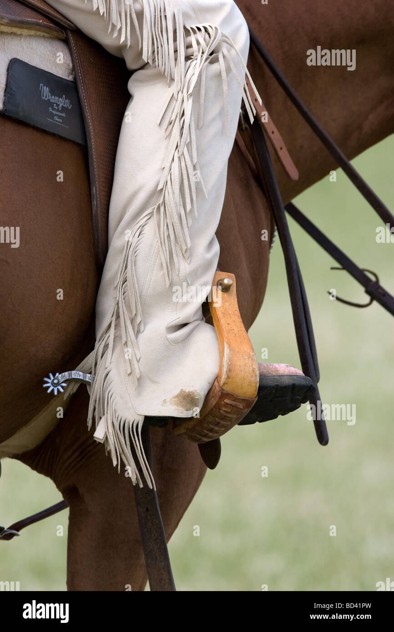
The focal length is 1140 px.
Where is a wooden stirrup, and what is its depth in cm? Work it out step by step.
Pixel: (229, 373)
Edge pixels: (215, 438), (233, 275)
Apparent size = sqrt((233 - 215)^2 + (438 - 275)^2) = 164 px
Physical size: about 19.5 cm
Depth = focal length * physical size / apparent size = 1140 * 19.5 / 164 = 135.5 cm
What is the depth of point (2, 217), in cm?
124.3
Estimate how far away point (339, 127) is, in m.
1.75
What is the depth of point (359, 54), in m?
1.72
